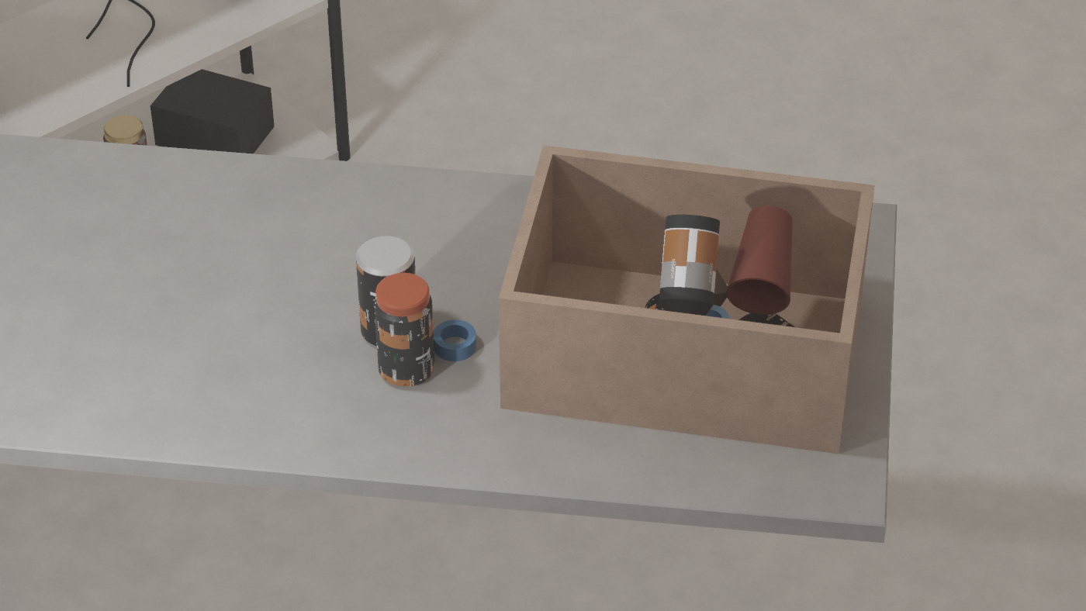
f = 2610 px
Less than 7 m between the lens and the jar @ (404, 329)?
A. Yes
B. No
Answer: A.
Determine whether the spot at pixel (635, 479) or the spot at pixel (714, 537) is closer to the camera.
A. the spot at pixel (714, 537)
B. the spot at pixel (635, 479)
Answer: B.
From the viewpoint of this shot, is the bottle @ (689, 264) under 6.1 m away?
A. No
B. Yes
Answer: B.
